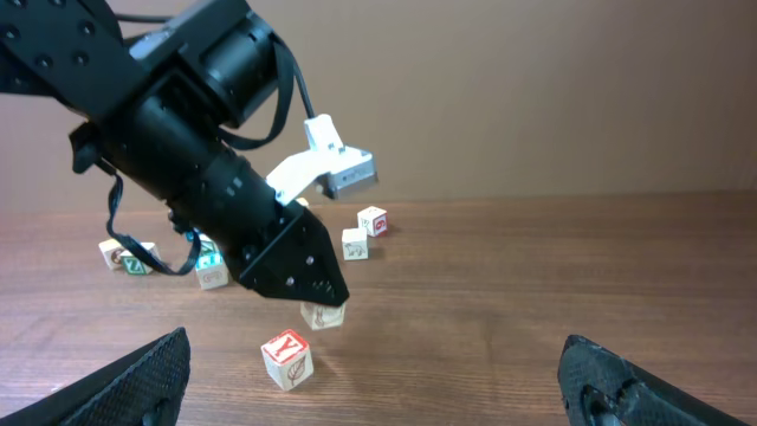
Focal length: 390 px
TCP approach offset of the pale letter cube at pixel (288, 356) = 15.9 centimetres.
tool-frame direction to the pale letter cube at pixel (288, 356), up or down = Down.
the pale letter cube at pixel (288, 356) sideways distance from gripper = Left by 7.1 centimetres.
